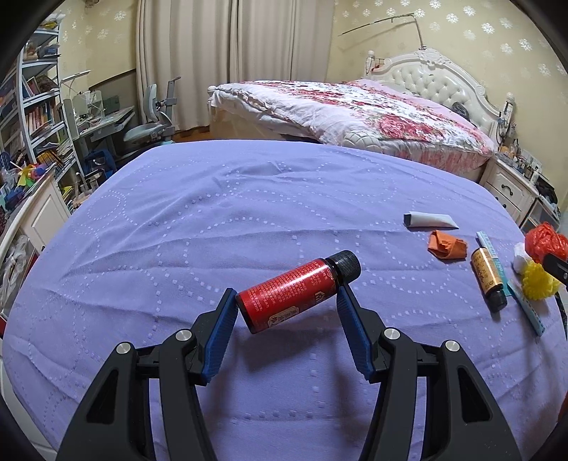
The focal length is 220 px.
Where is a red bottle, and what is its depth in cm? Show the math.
Location: (290, 293)
Edge pixels: (292, 269), (309, 307)
Size in pixels = sqrt((309 - 292)^2 + (307 - 269)^2) = 42 px
Actual size: about 2.2 cm
Distance = focal length * actual size / size in pixels = 220 * 2.2 / 42 = 11.5 cm
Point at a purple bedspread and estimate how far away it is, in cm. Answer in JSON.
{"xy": [194, 220], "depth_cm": 20.8}
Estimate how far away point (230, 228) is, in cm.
20.1
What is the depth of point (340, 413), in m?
0.094
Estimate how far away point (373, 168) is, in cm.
31.3
